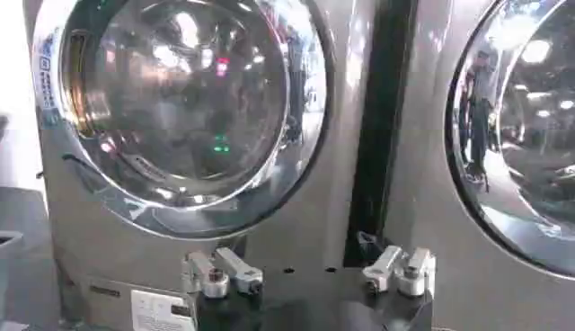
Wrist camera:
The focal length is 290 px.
Input: Guess how far the spot at pixel (491, 248) is from the lens. In cm, please. Answer in JSON.
Output: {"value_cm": 58.5}
Input: How far from the camera would you say the spot at pixel (464, 106) is, in cm? Answer in JSON.
Output: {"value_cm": 54.1}
Input: Calculate the distance from the spot at pixel (491, 248) to the spot at pixel (464, 106). In cm, please. Answer in JSON.
Output: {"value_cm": 29.2}
Input: How far is the spot at pixel (544, 39) from me, looking through this camera, in cm? Answer in JSON.
Output: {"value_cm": 51.0}
Input: Tell me the distance from the camera to the spot at pixel (341, 72). In cm, please. Answer in JSON.
Output: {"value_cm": 54.1}
Input: Along the viewing direction, how far away is the spot at pixel (509, 57), in cm? Answer in JSON.
Output: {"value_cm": 50.9}
Input: How far does the spot at pixel (487, 95) lie from the point of view of this shot, in cm? Answer in JSON.
Output: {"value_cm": 52.9}
Input: Along the viewing direction, how far away is the spot at pixel (390, 23), in cm? Answer in JSON.
Output: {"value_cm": 54.6}
